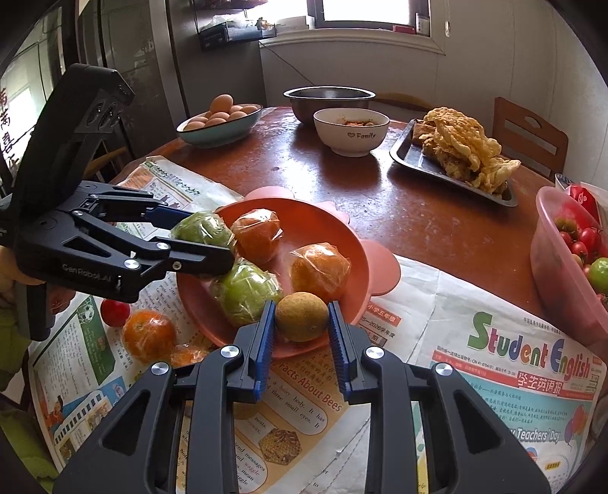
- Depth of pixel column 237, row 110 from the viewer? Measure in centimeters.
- 42.7 cm.
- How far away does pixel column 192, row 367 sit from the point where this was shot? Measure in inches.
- 2.9 in.
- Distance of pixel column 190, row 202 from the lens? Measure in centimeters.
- 26.7 cm.
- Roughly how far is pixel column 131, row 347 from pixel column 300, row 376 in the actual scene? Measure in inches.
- 4.6 in.
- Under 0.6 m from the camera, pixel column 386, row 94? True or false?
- False.
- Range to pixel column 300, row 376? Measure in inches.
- 5.2 in.
